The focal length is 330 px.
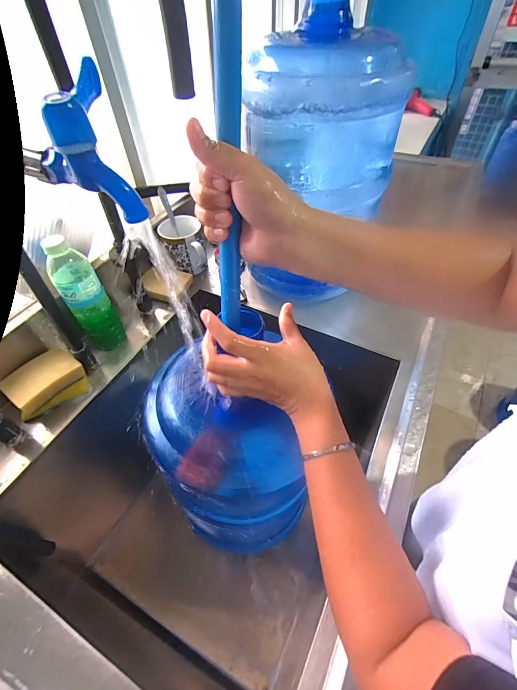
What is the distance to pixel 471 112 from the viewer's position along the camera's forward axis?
2109 mm

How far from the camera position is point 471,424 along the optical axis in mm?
1411

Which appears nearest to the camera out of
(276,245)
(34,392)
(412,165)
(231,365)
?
(276,245)

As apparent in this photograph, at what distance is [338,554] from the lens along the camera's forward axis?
27.3 cm

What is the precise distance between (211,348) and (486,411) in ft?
4.986

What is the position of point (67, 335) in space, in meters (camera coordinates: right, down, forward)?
(-0.296, -0.015, 0.508)

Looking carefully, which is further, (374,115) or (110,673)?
(374,115)

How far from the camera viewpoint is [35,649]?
13.44 inches

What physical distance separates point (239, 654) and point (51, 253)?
0.742 m

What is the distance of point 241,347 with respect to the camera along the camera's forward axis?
0.314 metres

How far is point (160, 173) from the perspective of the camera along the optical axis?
74.8 cm

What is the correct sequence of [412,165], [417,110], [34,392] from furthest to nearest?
1. [417,110]
2. [412,165]
3. [34,392]

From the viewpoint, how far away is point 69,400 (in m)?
0.537

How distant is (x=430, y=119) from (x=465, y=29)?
59.6 cm

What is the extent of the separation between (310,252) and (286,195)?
5.0 cm

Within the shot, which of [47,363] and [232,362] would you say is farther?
[47,363]

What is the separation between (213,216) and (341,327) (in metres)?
0.391

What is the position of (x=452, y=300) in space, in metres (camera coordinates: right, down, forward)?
(0.180, -0.041, 0.303)

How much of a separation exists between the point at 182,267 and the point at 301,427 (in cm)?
48.9

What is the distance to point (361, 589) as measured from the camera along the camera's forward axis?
0.255 m

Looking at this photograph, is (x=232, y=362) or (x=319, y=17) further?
(x=319, y=17)

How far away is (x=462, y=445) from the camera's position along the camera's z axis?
53.11 inches

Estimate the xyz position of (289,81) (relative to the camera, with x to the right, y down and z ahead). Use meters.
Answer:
(0.038, -0.321, 0.399)
